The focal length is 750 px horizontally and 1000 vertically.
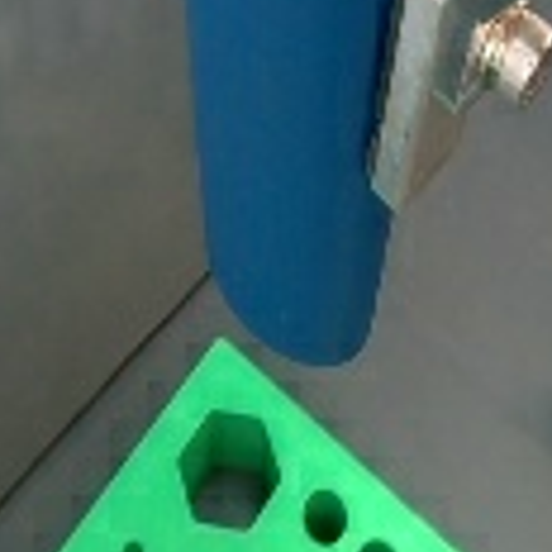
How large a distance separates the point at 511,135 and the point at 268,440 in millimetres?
290

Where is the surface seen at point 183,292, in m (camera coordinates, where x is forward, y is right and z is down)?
(0.491, -0.061, 0.008)

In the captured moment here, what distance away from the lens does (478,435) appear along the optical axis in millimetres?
457

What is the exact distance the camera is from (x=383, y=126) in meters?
0.133

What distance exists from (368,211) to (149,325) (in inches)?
13.38

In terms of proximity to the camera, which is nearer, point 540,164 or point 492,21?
point 492,21

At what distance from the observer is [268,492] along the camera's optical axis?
0.434 meters

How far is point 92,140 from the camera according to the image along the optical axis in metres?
0.452

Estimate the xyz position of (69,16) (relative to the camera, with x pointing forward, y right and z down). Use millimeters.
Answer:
(440, -126, -118)

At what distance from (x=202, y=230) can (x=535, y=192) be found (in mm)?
243

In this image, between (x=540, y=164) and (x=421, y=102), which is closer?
(x=421, y=102)

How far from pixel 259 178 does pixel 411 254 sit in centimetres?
38.3

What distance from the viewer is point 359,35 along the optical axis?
121 mm

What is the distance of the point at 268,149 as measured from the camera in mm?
141

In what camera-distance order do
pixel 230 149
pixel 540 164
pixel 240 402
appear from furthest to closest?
pixel 540 164
pixel 240 402
pixel 230 149

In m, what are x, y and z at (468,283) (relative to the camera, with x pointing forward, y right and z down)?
(0.508, 0.129, 0.003)

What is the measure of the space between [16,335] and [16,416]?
0.035 meters

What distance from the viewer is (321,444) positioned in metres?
0.398

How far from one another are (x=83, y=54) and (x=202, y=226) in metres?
0.115

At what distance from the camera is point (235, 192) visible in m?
0.156

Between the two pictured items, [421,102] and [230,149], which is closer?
[421,102]

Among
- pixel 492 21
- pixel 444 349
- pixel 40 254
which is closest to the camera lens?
pixel 492 21

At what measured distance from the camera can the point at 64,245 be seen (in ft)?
1.457
